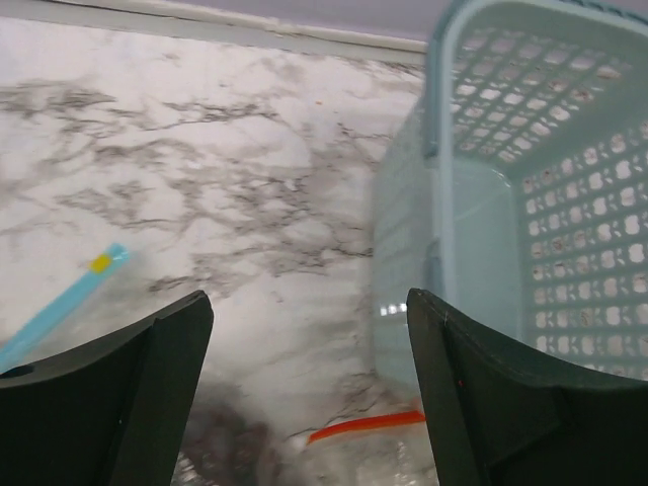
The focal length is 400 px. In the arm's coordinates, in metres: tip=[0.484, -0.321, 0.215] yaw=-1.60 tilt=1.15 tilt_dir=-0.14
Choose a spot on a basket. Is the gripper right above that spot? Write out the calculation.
Basket: at (511, 186)
Going straight down, the gripper lands at: (262, 328)
Gap right in the picture: about 0.259 m
Gap up in the picture: about 0.150 m
Picture right, in the arm's axes = (cos(yaw), sin(yaw)) = (cos(-1.60), sin(-1.60)) = (-0.029, -1.000)
Picture up, in the arm's axes = (-sin(yaw), cos(yaw)) = (1.000, -0.029)
Move = gap right * picture right + gap up * picture up = 0.259 * (-0.029, -1.000) + 0.150 * (1.000, -0.029) = (0.142, -0.263) m
New position = tip + move = (0.484, -0.321) + (0.142, -0.263) = (0.626, -0.584) m
Distance to move = sqrt(0.142^2 + (-0.263)^2) = 0.299 m
Lined up (within 0.02 m)? 0.299 >= 0.02, so no
